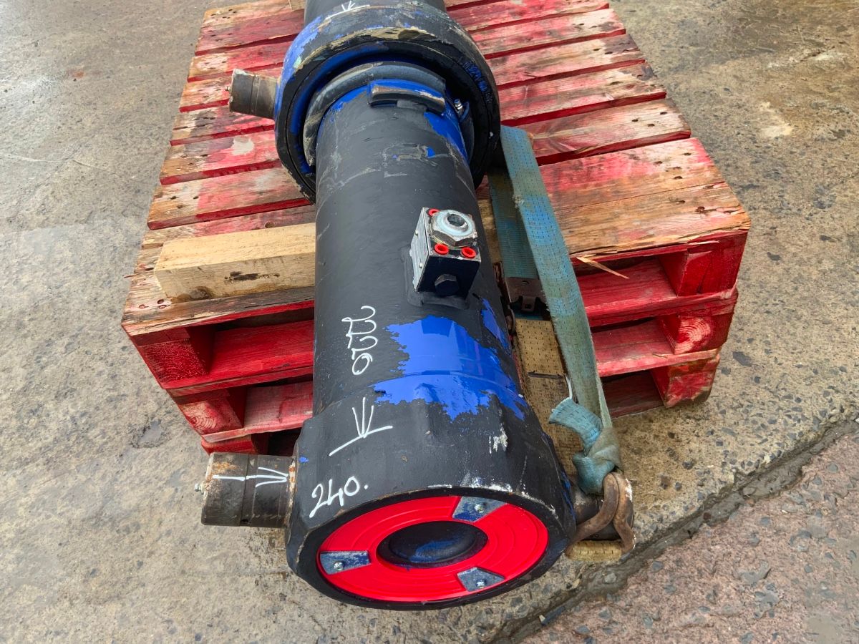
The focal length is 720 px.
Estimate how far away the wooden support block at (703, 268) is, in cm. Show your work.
Endpoints: (660, 263), (745, 242)
Real size ≈ 14.7 cm
Apparent size = √((745 - 660)² + (263 - 242)²) = 88 px
Distance = focal length · real size / apparent size = 720 · 14.7 / 88 = 120.3 cm
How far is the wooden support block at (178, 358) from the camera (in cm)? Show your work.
Endpoints: (136, 347), (214, 331)
Real size ≈ 13.8 cm
Apparent size = √((214 - 136)² + (347 - 331)²) = 80 px
Distance = focal length · real size / apparent size = 720 · 13.8 / 80 = 124.2 cm
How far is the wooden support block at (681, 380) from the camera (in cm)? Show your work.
Endpoints: (651, 373), (719, 357)
Real size ≈ 14.1 cm
Apparent size = √((719 - 651)² + (373 - 357)²) = 70 px
Distance = focal length · real size / apparent size = 720 · 14.1 / 70 = 145.0 cm
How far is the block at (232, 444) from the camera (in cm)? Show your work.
Endpoints: (201, 445), (268, 442)
Real size ≈ 13.6 cm
Apparent size = √((268 - 201)² + (445 - 442)²) = 67 px
Distance = focal length · real size / apparent size = 720 · 13.6 / 67 = 146.1 cm
